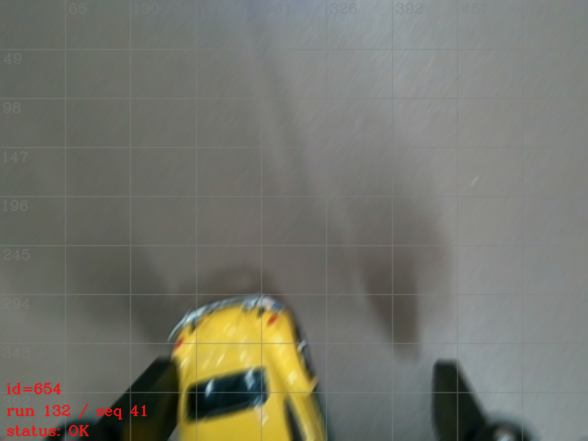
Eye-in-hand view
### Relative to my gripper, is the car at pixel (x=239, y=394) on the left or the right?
Left, no doubt.

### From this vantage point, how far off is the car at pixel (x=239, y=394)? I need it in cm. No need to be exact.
I'd say 13 centimeters.

